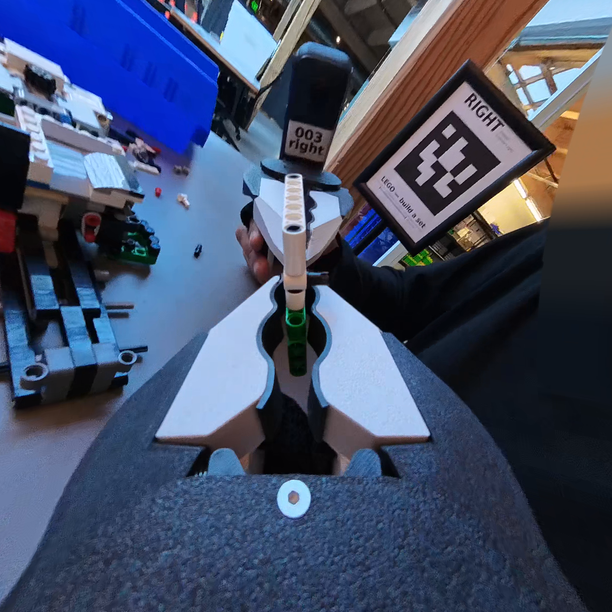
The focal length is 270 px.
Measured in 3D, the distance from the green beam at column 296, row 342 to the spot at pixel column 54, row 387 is 101 mm.
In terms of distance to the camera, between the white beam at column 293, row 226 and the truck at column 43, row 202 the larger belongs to the truck.
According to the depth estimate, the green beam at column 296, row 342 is 113 mm from the camera.
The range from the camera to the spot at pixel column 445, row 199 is 625 mm.
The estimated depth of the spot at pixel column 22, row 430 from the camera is 105 mm.
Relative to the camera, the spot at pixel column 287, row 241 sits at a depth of 92 mm.
